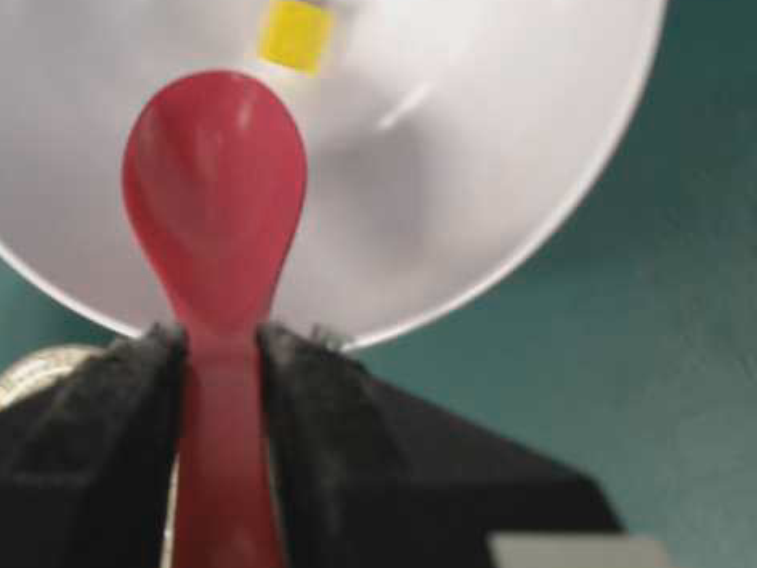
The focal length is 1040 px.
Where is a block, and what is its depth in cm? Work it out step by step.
Position in the image: (295, 34)
Edges: (286, 67), (305, 1)
Apparent span = √((305 − 286)² + (67 − 1)²) = 69 px
Physical span ≈ 1.5 cm
Distance from the camera = focal length × physical span / apparent span = 1040 × 1.5 / 69 = 22.6 cm
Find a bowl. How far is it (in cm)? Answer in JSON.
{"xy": [501, 109], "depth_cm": 22.0}
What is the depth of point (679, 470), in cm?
28.3
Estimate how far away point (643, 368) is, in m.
0.274
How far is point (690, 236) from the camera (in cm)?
26.1
